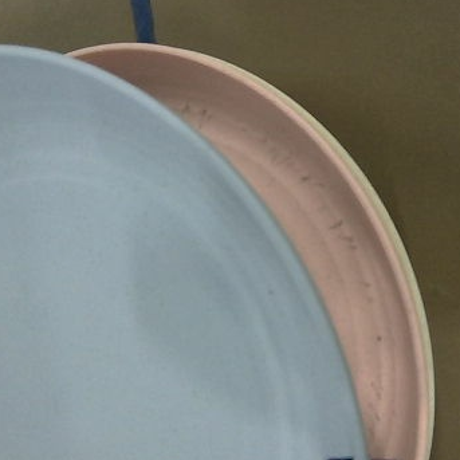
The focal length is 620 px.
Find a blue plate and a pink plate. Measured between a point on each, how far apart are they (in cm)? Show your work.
Blue plate: at (54, 298), depth ≈ 20.6 cm
Pink plate: at (334, 231), depth ≈ 21.0 cm
Difference in the image plane ≈ 9.6 cm
Depth difference = 21.0 − 20.6 = 0.4 cm
Total distance = √(difference in the image plane² + depth difference²) = √(9.6² + 0.4²) = 9.6 cm
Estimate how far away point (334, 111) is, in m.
0.228
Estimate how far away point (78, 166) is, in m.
0.197
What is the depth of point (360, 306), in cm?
21.0
